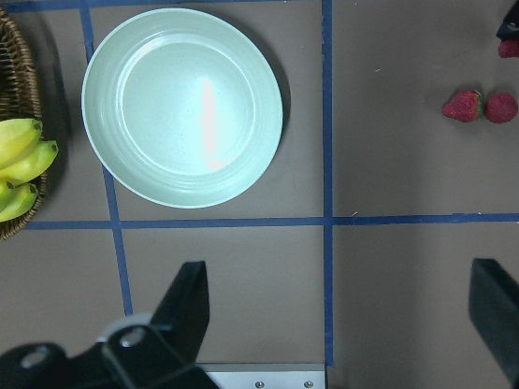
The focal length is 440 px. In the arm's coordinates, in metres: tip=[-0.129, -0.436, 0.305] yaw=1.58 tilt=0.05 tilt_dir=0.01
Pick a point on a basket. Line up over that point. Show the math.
Basket: pixel (20, 92)
Where the gripper would land: (323, 124)
Offset right in the image: about -0.307 m
Offset up in the image: about 0.042 m
Image right, in the arm's axes = (cos(yaw), sin(yaw)) = (cos(1.58), sin(1.58)) = (-0.009, 1.000)
Image up, in the arm's axes = (-sin(yaw), cos(yaw)) = (-1.000, -0.009)
Move = offset right * image right + offset up * image up = -0.307 * (-0.009, 1.000) + 0.042 * (-1.000, -0.009) = (-0.039, -0.307) m
New position = tip + move = (-0.129, -0.436) + (-0.039, -0.307) = (-0.168, -0.743) m
Distance to move = sqrt((-0.039)^2 + (-0.307)^2) = 0.309 m
Lined up to begin with (within 0.02 m)? 0.309 >= 0.02, so no
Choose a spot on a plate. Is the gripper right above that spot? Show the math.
Plate: pixel (181, 106)
Where the gripper would land: (323, 124)
Offset right in the image: about -0.146 m
Offset up in the image: about 0.022 m
Image right, in the arm's axes = (cos(yaw), sin(yaw)) = (cos(1.58), sin(1.58)) = (-0.009, 1.000)
Image up, in the arm's axes = (-sin(yaw), cos(yaw)) = (-1.000, -0.009)
Move = offset right * image right + offset up * image up = -0.146 * (-0.009, 1.000) + 0.022 * (-1.000, -0.009) = (-0.021, -0.146) m
New position = tip + move = (-0.129, -0.436) + (-0.021, -0.146) = (-0.150, -0.582) m
Distance to move = sqrt((-0.021)^2 + (-0.146)^2) = 0.148 m
Lined up (within 0.02 m)? 0.148 >= 0.02, so no
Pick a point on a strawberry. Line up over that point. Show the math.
Strawberry: pixel (464, 108)
Where the gripper would land: (323, 124)
Offset right in the image: about 0.136 m
Offset up in the image: about 0.018 m
Image right, in the arm's axes = (cos(yaw), sin(yaw)) = (cos(1.58), sin(1.58)) = (-0.009, 1.000)
Image up, in the arm's axes = (-sin(yaw), cos(yaw)) = (-1.000, -0.009)
Move = offset right * image right + offset up * image up = 0.136 * (-0.009, 1.000) + 0.018 * (-1.000, -0.009) = (-0.019, 0.136) m
New position = tip + move = (-0.129, -0.436) + (-0.019, 0.136) = (-0.148, -0.300) m
Distance to move = sqrt((-0.019)^2 + 0.136^2) = 0.137 m
Lined up to begin with (within 0.02 m)? 0.137 >= 0.02, so no
